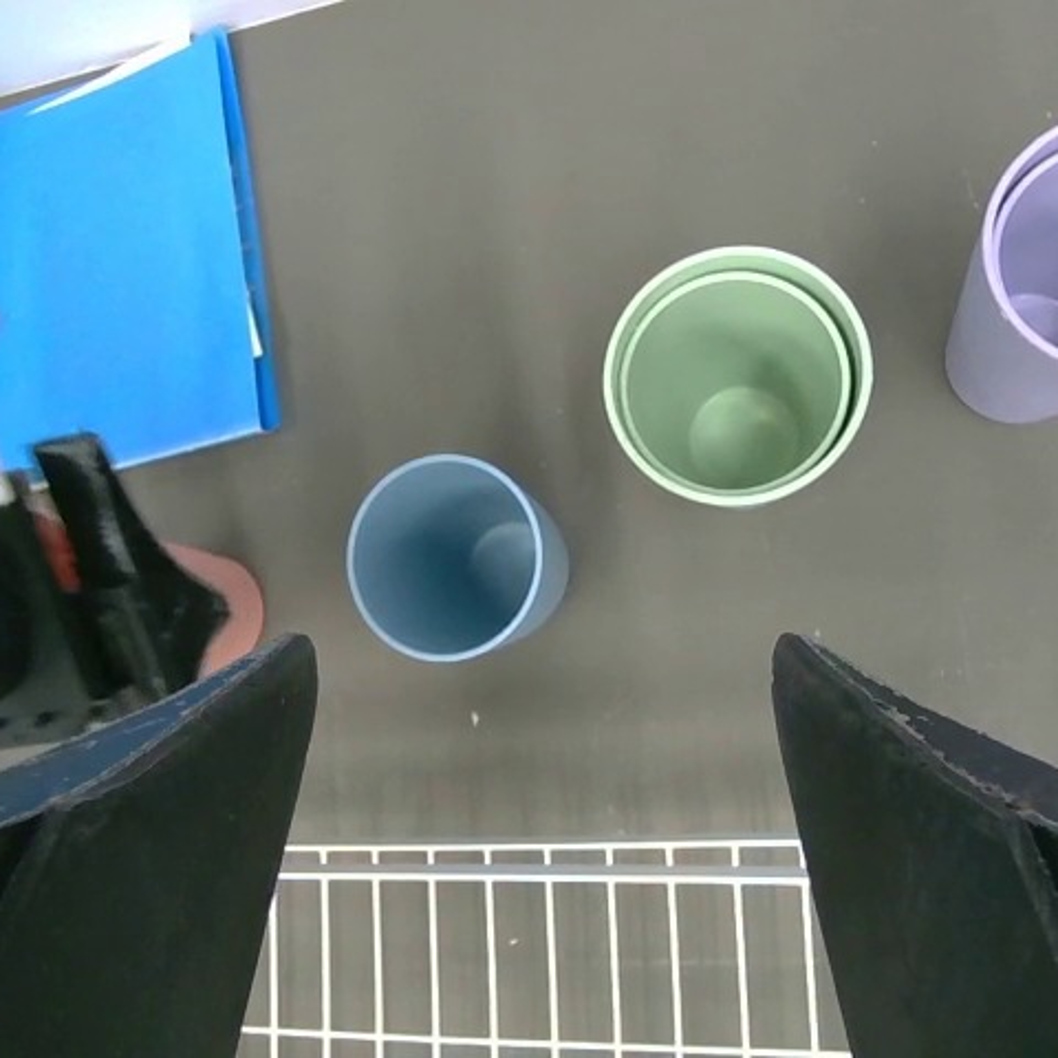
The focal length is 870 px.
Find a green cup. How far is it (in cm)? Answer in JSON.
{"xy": [737, 373], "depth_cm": 39.7}
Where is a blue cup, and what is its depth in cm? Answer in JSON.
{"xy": [459, 563], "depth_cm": 42.1}
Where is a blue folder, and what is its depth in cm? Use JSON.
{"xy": [95, 214], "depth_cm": 49.0}
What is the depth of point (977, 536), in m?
0.384
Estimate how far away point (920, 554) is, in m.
0.388
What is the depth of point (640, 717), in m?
0.409
